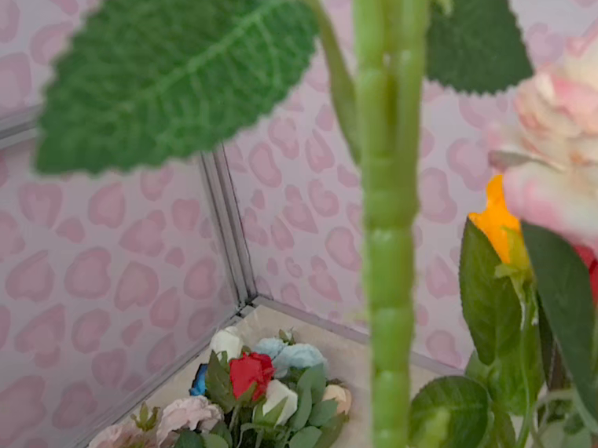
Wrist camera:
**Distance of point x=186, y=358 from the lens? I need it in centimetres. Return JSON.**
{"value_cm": 94.9}

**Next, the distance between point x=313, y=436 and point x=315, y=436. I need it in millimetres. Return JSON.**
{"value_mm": 3}

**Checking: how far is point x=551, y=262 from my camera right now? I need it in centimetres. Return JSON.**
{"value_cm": 11.4}

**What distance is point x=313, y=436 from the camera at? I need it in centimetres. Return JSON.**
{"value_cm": 62.8}

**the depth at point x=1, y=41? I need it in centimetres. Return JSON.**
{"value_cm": 68.0}

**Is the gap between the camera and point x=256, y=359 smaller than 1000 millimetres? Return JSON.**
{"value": true}

